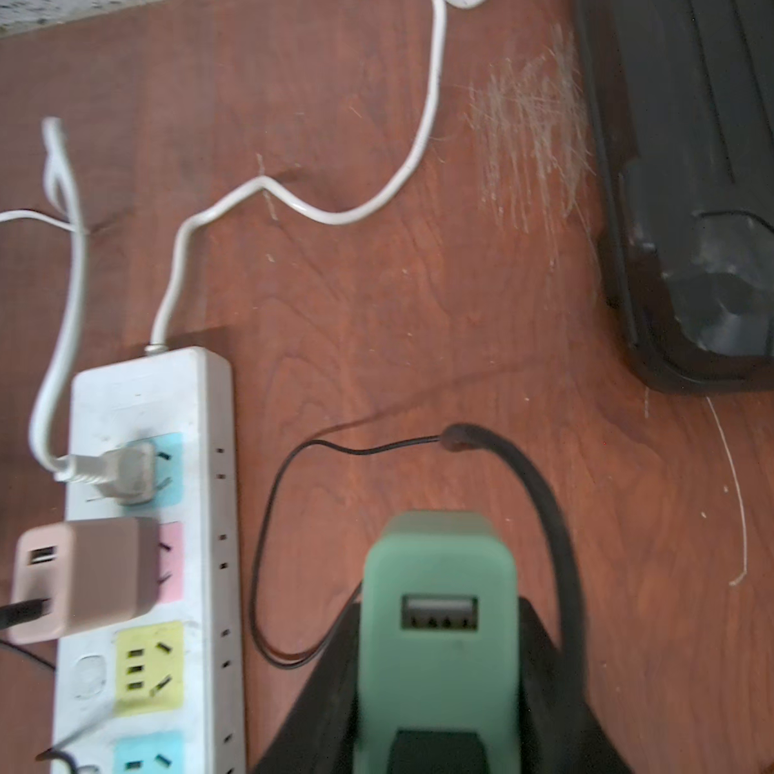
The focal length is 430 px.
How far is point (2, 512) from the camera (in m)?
0.257
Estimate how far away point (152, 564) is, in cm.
20.3
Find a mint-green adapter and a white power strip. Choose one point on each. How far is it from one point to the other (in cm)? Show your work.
Mint-green adapter: at (438, 614), depth ≈ 7.1 cm
White power strip: at (149, 675), depth ≈ 19.7 cm
Gap across the image ≈ 16.1 cm
Depth gap = 19.7 - 7.1 = 12.6 cm
Straight-line distance = √(gap across the image² + depth gap²) = √(16.1² + 12.6²) = 20.4 cm
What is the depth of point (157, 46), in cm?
33.4
